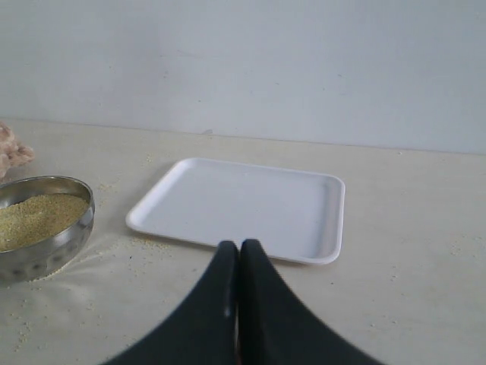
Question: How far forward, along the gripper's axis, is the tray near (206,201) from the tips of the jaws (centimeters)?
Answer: 37.1 cm.

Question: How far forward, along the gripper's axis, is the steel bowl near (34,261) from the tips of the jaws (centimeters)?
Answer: 20.3 cm.

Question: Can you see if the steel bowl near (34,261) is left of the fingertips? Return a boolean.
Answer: True

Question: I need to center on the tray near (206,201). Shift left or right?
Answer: Left.

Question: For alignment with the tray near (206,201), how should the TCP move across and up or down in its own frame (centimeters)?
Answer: 4.3 cm left, then 15.6 cm down.

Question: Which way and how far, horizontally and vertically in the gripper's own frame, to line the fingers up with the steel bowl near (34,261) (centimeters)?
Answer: 19.2 cm left, then 13.6 cm down.

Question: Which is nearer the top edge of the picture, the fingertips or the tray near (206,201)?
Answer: The tray near (206,201).

